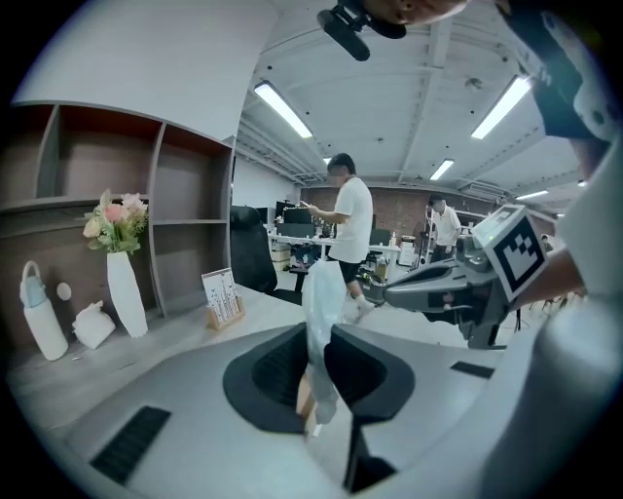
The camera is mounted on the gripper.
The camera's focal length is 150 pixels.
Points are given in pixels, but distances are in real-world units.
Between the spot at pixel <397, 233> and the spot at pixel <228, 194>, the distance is 5.01 m.
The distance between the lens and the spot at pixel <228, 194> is 0.47 m.
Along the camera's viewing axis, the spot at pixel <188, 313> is 0.35 m out.
